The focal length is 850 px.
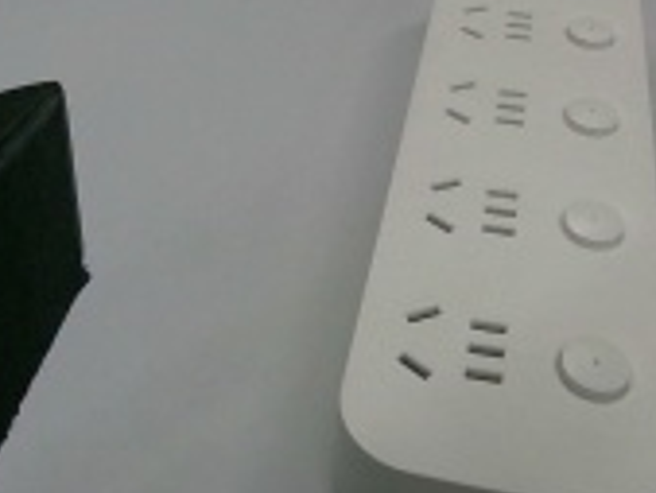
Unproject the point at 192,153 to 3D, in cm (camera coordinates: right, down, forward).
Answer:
(-4.4, -3.0, 27.1)

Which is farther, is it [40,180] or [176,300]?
[176,300]

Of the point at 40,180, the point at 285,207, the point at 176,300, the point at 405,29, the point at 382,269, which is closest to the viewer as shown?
the point at 40,180

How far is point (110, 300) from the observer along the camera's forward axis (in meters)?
0.231

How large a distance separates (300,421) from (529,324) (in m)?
0.060

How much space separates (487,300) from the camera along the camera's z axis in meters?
0.193

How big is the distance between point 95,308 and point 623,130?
0.502 ft

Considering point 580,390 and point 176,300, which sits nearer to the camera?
point 580,390

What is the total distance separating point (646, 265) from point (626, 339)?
0.024 meters

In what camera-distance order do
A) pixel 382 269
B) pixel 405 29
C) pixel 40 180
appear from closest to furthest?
pixel 40 180 < pixel 382 269 < pixel 405 29

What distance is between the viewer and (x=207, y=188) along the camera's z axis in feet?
0.854

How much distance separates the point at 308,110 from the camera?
0.935 ft

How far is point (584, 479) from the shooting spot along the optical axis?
164mm

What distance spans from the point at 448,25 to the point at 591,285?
109 millimetres

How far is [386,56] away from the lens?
1.002 feet

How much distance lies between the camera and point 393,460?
6.60 inches

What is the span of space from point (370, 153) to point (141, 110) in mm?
81

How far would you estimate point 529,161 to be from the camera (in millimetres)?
224

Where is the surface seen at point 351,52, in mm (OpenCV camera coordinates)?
(9, -72, 308)

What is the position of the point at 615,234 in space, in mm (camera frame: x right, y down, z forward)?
(69, -3, 204)

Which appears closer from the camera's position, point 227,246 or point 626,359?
point 626,359

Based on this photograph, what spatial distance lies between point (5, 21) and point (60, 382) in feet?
0.579

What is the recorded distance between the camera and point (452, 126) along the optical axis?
0.767 feet
